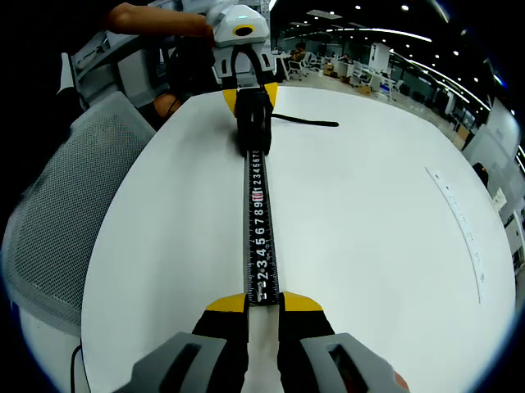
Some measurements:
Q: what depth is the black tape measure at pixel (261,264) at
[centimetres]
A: 13.4 cm.
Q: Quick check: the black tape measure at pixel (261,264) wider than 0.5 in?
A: Yes.
